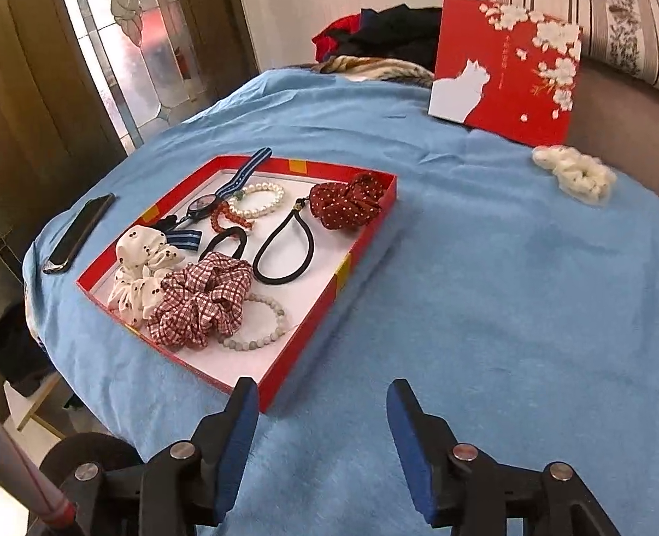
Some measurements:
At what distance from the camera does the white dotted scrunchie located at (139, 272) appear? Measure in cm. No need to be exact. 28 cm
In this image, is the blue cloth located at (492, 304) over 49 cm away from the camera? no
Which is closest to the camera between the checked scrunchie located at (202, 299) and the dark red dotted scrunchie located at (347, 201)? the checked scrunchie
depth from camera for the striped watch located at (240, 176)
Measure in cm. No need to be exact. 41 cm
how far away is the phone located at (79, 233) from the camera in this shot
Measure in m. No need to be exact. 0.40 m
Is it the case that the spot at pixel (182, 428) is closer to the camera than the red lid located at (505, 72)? yes
